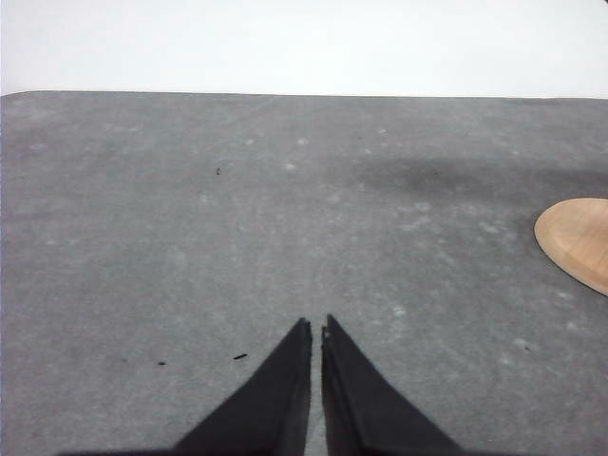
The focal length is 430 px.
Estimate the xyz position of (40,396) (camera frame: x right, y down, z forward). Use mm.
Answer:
(-146, 90, 229)

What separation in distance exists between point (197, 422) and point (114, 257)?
0.534 feet

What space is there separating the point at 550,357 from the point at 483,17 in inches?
22.60

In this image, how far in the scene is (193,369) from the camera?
248mm

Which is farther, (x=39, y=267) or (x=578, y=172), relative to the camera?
(x=578, y=172)

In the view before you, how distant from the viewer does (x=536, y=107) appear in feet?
2.276

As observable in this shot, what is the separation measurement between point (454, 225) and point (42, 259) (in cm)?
33.7

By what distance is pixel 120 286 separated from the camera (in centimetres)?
30.4

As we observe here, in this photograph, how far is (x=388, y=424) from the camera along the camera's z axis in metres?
0.076

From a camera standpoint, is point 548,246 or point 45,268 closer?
point 45,268

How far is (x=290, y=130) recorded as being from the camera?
0.573m

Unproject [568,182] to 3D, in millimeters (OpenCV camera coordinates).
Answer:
(274, -48, 472)

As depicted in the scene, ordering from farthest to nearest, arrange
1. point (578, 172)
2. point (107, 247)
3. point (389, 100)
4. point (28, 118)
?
point (389, 100), point (28, 118), point (578, 172), point (107, 247)

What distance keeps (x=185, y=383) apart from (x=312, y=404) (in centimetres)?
7.1

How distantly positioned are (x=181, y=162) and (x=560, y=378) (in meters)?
0.400

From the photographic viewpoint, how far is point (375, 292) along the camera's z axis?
31.0 cm

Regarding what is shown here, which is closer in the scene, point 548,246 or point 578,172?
point 548,246

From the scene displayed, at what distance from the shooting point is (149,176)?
0.446 meters

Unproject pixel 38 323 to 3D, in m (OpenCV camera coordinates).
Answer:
(-0.174, 0.060, 0.272)

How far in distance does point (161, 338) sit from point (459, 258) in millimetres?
230

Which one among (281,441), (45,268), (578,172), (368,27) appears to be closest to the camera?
(281,441)

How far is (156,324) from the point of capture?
0.276 m

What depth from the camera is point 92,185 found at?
42.4cm
